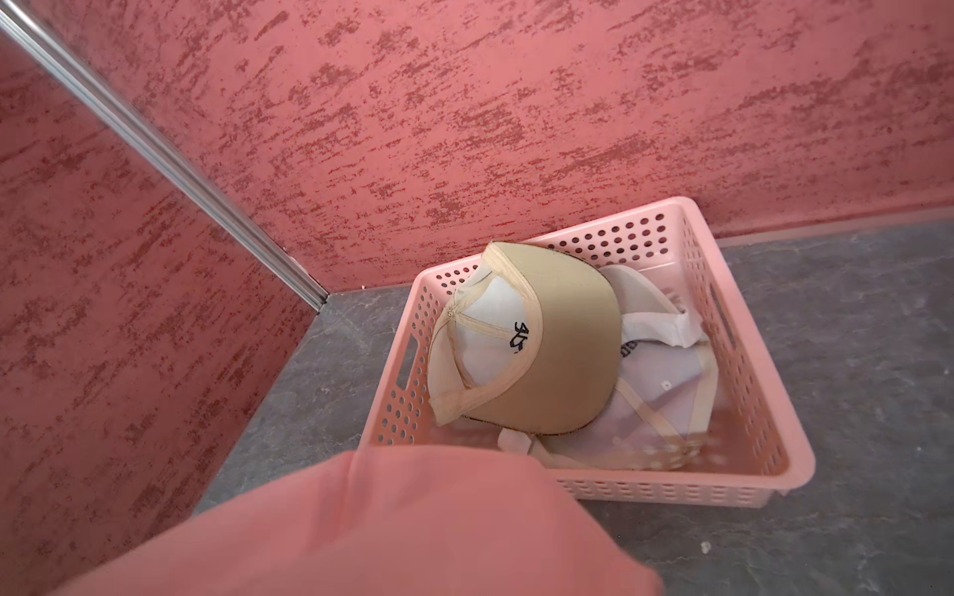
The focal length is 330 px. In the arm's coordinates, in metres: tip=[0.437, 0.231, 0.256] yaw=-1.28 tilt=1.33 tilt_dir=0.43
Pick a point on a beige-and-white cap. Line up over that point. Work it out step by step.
Beige-and-white cap: at (547, 350)
Spot straight below the gripper: below the picture
Error right in the picture ≈ -0.016 m
Error up in the picture ≈ 0.184 m
Picture right, in the arm's axes = (cos(yaw), sin(yaw)) = (cos(-1.28), sin(-1.28)) = (0.287, -0.958)
Picture up, in the arm's axes = (-sin(yaw), cos(yaw)) = (0.958, 0.287)
Move = error right × picture right + error up × picture up = -0.016 × (0.287, -0.958) + 0.184 × (0.958, 0.287) = (0.172, 0.068) m
New position = tip + move = (0.437, 0.231) + (0.172, 0.068) = (0.609, 0.299) m
Distance to move = √(0.172² + 0.068²) = 0.185 m
Lined up before the move (within 0.02 m)? 0.185 ≥ 0.02, so no
